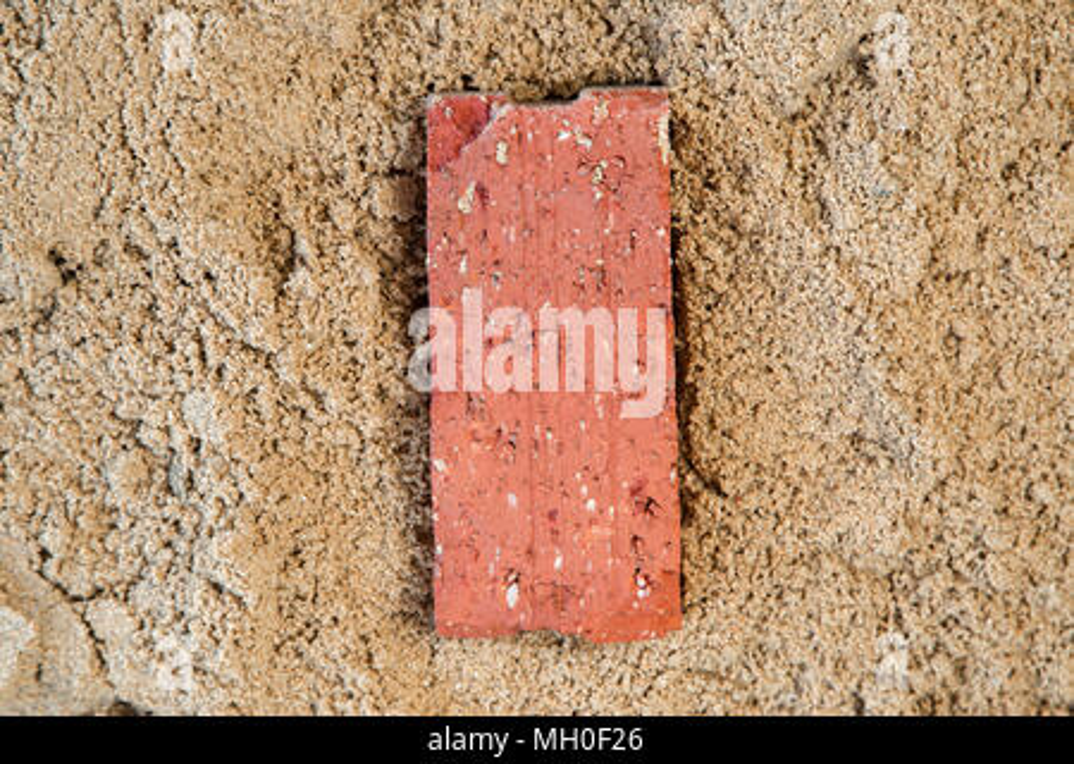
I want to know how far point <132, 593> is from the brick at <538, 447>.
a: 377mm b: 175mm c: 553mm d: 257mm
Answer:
b: 175mm
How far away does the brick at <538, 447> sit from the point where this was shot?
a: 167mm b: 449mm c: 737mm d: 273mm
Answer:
b: 449mm
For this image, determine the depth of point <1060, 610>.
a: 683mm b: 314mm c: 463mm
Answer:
c: 463mm
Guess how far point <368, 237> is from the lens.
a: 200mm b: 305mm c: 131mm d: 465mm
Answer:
d: 465mm
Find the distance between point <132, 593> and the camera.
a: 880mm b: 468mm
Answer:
b: 468mm
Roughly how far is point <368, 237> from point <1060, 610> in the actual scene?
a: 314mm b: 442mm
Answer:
a: 314mm
